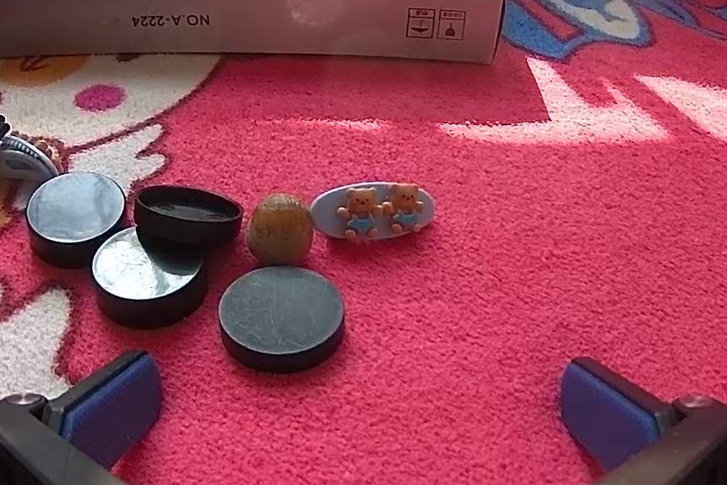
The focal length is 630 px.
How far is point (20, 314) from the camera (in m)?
0.160
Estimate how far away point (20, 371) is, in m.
0.146
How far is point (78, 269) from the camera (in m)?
0.177
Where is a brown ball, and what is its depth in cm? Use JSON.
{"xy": [279, 232], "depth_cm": 17.9}
